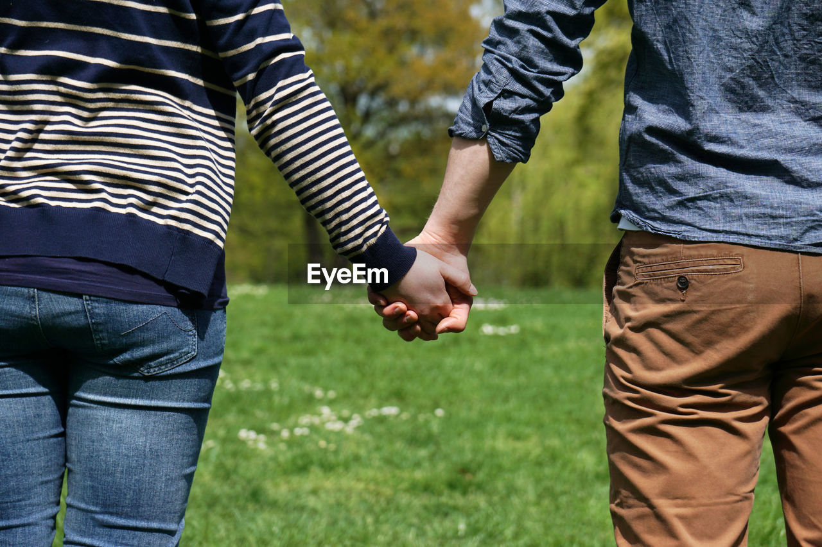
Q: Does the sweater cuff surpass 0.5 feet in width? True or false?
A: False
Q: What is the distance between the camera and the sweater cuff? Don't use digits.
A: Five feet
